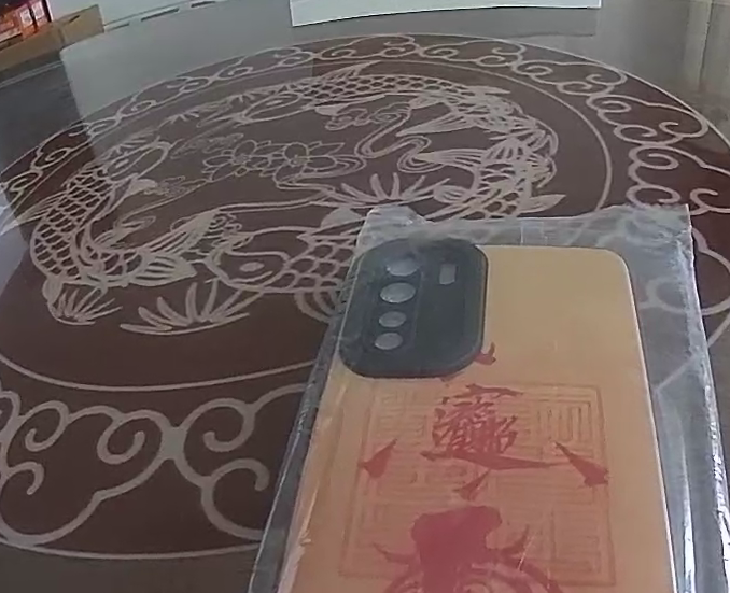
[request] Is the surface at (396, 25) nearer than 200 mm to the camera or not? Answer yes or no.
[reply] no
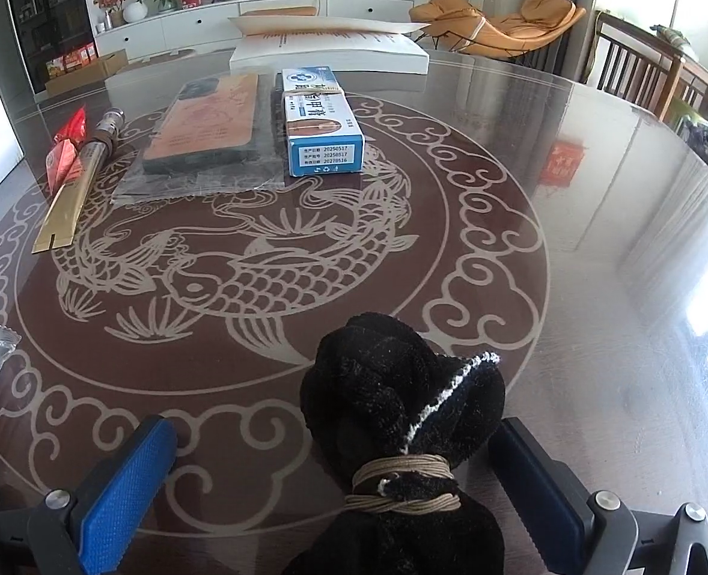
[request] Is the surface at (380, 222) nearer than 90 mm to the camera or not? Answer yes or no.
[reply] no
